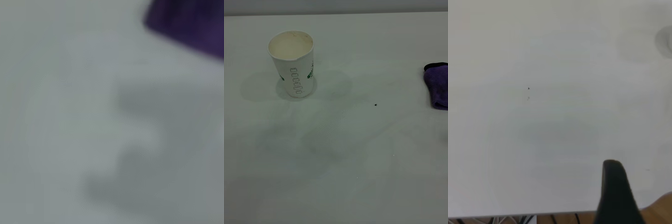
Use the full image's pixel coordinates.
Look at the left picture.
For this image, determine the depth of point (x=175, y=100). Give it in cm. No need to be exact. That's 51 cm.
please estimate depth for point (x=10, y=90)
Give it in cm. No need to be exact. Looks like 51 cm.
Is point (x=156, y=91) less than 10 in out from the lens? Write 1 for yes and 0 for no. 0
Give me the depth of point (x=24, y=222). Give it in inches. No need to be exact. I'd say 20 in.
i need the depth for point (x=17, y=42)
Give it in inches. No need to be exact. 20 in.
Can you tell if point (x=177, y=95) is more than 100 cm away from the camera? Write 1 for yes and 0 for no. 0
